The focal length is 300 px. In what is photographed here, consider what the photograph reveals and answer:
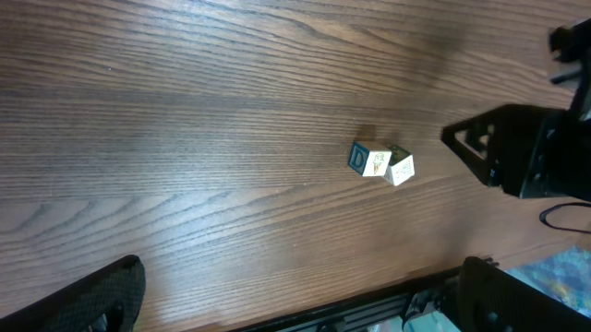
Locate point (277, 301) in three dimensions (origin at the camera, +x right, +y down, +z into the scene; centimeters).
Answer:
(-2.5, 17.7, 39.3)

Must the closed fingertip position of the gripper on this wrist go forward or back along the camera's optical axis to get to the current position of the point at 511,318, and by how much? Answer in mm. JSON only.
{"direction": "back", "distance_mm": 25}

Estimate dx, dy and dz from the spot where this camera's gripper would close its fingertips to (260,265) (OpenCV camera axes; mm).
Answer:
(-41, 82, 256)

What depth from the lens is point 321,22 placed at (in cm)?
25.5

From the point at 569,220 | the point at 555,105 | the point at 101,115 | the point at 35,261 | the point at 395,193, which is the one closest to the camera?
the point at 101,115

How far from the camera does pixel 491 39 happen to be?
1.142ft

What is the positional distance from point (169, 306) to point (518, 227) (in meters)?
0.66

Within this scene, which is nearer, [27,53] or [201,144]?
[27,53]

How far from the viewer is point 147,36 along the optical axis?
20.8cm

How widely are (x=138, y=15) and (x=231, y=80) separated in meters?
0.08

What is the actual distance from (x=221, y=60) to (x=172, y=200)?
0.427ft

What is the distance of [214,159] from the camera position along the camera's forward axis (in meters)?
0.27

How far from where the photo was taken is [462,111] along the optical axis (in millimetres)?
381

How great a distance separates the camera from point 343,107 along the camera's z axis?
303 mm

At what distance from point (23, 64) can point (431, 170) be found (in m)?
0.42

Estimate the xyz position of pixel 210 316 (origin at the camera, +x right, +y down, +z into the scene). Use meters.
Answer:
(-0.102, 0.178, 0.353)

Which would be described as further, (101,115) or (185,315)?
(185,315)

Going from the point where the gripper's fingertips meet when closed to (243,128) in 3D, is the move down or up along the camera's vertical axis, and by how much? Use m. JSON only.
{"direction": "up", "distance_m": 0.068}

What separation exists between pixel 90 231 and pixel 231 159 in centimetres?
13.2

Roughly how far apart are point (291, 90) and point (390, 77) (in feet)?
0.37

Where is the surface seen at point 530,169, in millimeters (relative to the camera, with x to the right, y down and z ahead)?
(167, 2, 212)

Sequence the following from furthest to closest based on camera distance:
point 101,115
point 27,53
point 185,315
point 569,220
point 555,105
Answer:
point 569,220, point 555,105, point 185,315, point 101,115, point 27,53

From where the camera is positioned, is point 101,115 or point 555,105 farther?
point 555,105

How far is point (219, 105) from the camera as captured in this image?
25.0cm

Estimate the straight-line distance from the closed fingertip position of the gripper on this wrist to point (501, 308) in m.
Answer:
0.06

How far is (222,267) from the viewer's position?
32.8 centimetres

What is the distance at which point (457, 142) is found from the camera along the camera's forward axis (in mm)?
282
